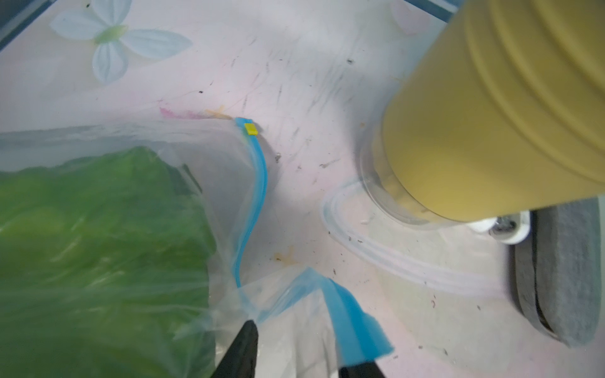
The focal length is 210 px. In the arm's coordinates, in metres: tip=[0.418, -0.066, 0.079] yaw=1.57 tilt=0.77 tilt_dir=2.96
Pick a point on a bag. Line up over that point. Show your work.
Bag: pixel (213, 157)
Spot straight below the gripper: (281, 301)
Error right in the image ≈ -0.059 m
Error up in the image ≈ 0.104 m
Image right, in the arm's axes = (cos(yaw), sin(yaw)) = (cos(1.57), sin(1.57)) = (0.001, 1.000)
Image up, in the arm's axes = (-sin(yaw), cos(yaw)) = (-1.000, 0.001)
Move = error right × image right + error up × image up = -0.059 × (0.001, 1.000) + 0.104 × (-1.000, 0.001) = (-0.104, -0.059) m
Goal = tip + move = (0.418, -0.066) + (-0.104, -0.059) = (0.314, -0.125) m
Length of the move = √((-0.104)² + (-0.059)²) = 0.120 m
Lined up before the move (within 0.02 m)? 0.120 ≥ 0.02, so no
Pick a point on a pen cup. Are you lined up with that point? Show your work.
Pen cup: pixel (491, 114)
Spot straight below the gripper: (281, 301)
Error right in the image ≈ 0.067 m
Error up in the image ≈ 0.074 m
Image right, in the arm's axes = (cos(yaw), sin(yaw)) = (cos(1.57), sin(1.57)) = (0.001, 1.000)
Image up, in the arm's axes = (-sin(yaw), cos(yaw)) = (-1.000, 0.001)
Move = error right × image right + error up × image up = 0.067 × (0.001, 1.000) + 0.074 × (-1.000, 0.001) = (-0.074, 0.067) m
Goal = tip + move = (0.418, -0.066) + (-0.074, 0.067) = (0.344, 0.001) m
Length of the move = √((-0.074)² + 0.067²) = 0.100 m
Lined up (within 0.02 m)? 0.100 ≥ 0.02, so no
